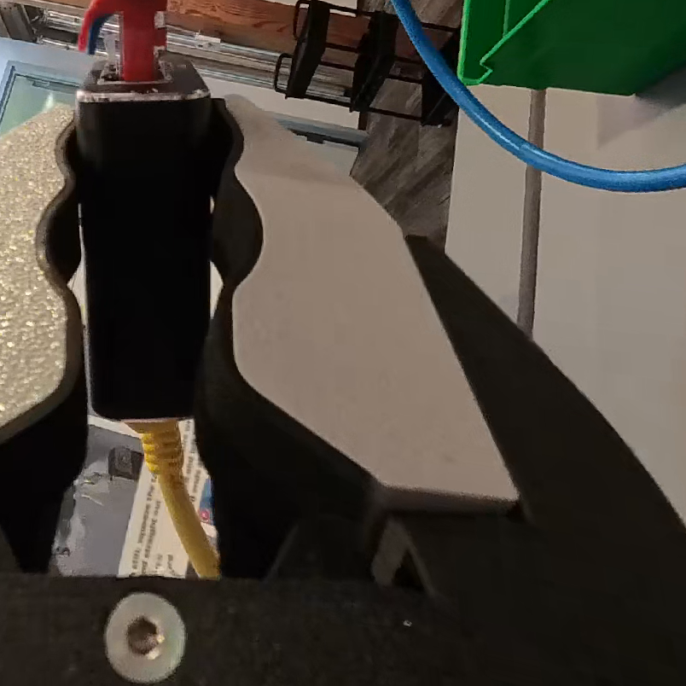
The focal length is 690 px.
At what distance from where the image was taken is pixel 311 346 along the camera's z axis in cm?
8.2

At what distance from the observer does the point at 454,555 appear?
0.070 metres

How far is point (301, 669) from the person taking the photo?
5.6cm

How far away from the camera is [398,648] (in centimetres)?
5.9

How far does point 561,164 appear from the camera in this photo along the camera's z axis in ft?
0.896

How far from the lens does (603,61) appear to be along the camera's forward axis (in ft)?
1.359

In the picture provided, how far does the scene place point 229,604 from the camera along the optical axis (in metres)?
0.058
